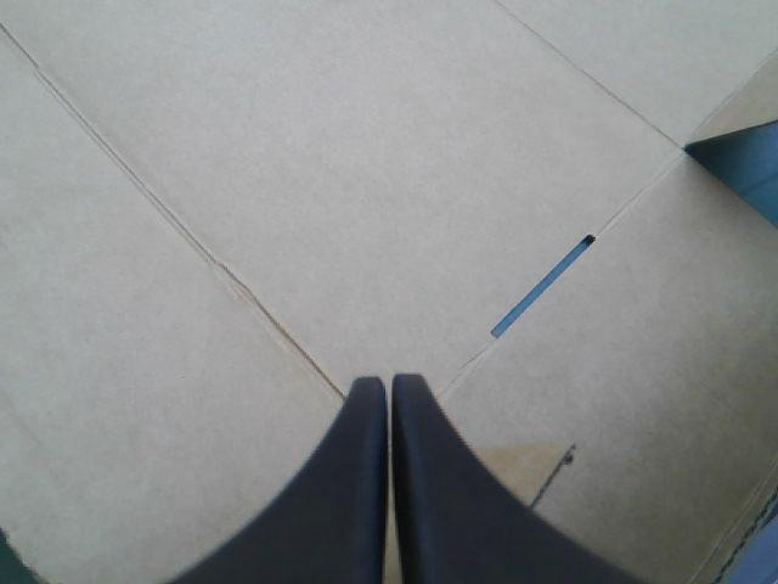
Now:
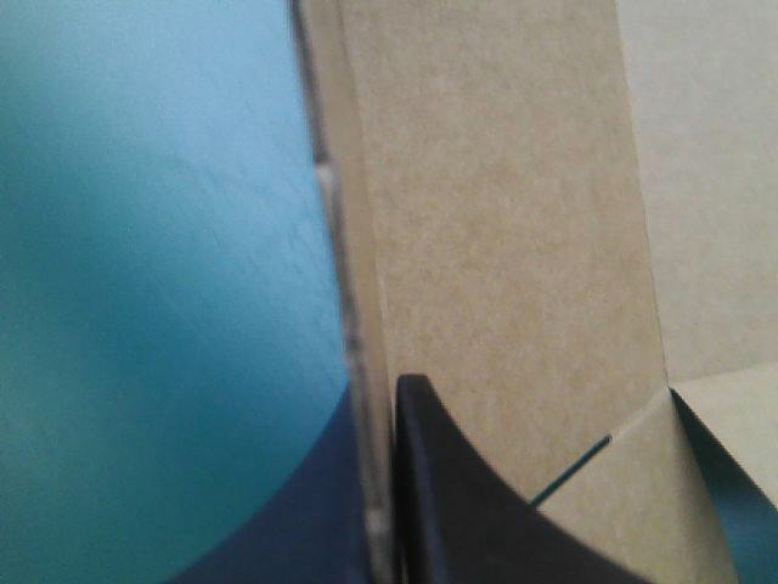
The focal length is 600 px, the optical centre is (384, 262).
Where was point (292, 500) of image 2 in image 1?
on the gripper
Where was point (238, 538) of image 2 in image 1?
on the gripper
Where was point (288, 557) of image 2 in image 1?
on the gripper
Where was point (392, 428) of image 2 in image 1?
on the gripper
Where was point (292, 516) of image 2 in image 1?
on the gripper
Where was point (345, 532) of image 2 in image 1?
on the gripper
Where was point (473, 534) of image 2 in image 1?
on the gripper
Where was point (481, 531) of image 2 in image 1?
on the gripper
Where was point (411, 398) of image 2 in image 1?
on the gripper
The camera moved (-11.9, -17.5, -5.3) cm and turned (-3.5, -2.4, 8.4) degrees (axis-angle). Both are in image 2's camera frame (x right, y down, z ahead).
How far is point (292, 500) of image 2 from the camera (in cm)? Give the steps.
In image 1: it moves with the camera, so can't triangulate
Depth by eye ≈ 7.6 cm
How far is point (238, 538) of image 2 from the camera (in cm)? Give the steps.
In image 1: it moves with the camera, so can't triangulate
Depth by eye ≈ 6.6 cm
